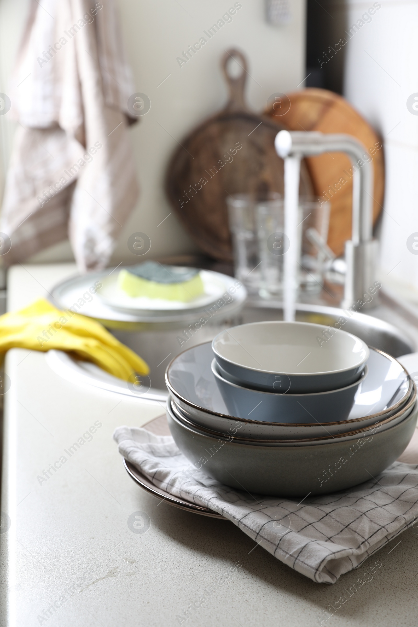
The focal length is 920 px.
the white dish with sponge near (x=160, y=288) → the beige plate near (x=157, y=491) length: 0.54 meters.
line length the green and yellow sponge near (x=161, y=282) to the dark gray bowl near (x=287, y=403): 0.56 meters.
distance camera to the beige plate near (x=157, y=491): 0.78 meters.
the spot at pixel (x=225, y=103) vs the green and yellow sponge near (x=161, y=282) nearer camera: The green and yellow sponge near (x=161, y=282).
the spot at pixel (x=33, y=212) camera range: 1.49 meters.
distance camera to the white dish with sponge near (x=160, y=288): 1.29 meters.
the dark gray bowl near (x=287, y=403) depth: 0.76 meters.
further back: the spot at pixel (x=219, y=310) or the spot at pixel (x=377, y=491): The spot at pixel (x=219, y=310).
